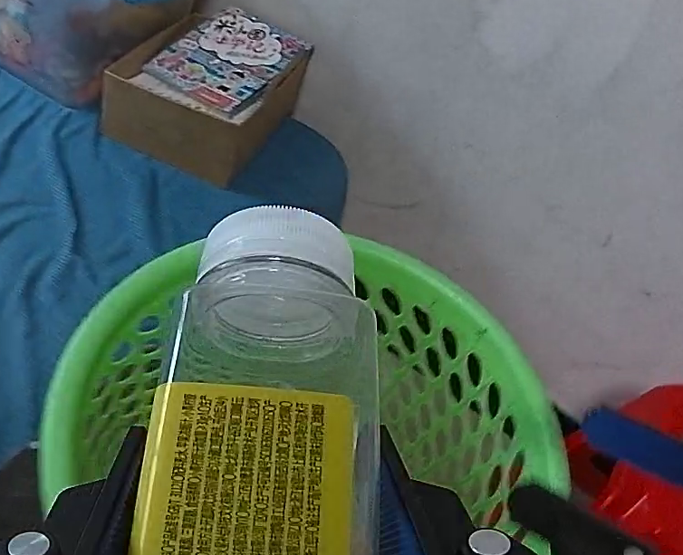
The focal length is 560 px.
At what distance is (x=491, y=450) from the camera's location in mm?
334

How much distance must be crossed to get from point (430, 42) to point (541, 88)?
6.65 inches

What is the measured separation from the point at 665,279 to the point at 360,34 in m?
0.593

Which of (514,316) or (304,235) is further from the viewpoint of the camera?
(514,316)

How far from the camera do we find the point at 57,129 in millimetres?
705

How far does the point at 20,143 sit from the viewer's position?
2.190ft

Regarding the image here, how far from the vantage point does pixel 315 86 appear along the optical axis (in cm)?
87.6

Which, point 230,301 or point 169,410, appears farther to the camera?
point 230,301

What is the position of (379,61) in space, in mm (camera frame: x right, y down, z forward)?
(64, -326, 801)

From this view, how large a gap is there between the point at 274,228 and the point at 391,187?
0.801 meters

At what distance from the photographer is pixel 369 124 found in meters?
0.872

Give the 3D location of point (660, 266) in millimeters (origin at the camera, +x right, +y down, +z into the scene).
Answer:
(494, -21, 758)

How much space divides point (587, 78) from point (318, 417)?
729 millimetres

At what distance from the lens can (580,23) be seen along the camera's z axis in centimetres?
63.3

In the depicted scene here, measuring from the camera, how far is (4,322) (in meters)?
0.514

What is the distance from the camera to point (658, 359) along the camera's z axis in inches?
33.00

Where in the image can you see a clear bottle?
(255,500)

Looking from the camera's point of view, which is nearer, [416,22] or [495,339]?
[495,339]
